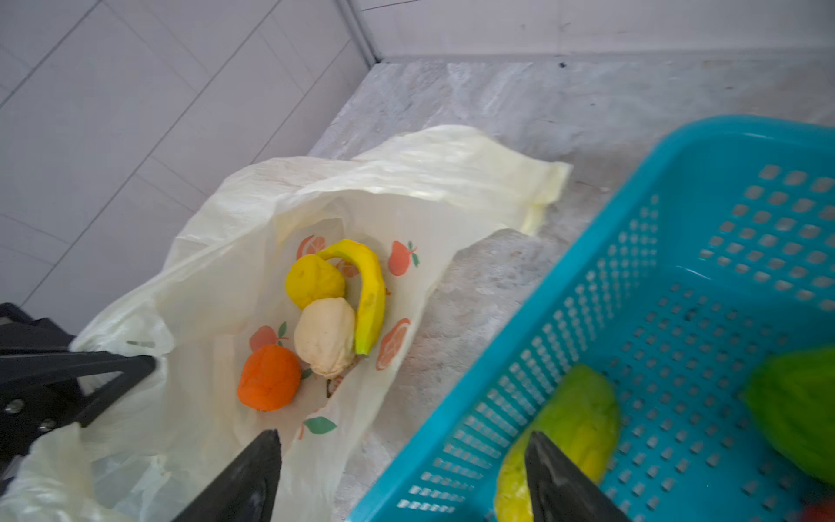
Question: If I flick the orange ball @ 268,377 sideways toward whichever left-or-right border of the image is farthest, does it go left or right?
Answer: Right.

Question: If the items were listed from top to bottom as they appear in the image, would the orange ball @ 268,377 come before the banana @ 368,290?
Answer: No.

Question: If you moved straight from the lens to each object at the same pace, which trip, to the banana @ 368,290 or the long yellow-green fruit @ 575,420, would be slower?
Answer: The banana.

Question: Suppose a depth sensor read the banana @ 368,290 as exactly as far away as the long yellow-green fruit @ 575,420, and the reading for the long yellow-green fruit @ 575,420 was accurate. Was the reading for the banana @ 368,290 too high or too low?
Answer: Too low.

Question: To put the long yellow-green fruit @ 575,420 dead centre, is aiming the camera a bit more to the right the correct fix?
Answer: Yes.

